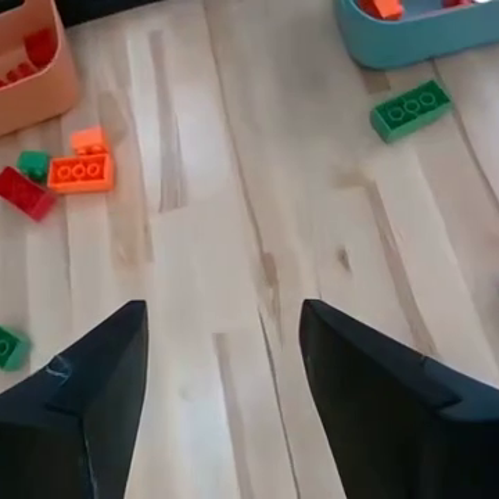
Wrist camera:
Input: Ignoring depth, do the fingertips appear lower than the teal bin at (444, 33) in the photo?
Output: yes
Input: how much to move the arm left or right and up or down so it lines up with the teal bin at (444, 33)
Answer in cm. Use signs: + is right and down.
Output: [21.9, -9.3]
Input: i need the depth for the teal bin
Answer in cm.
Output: 40.9
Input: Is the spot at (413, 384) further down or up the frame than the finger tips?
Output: down
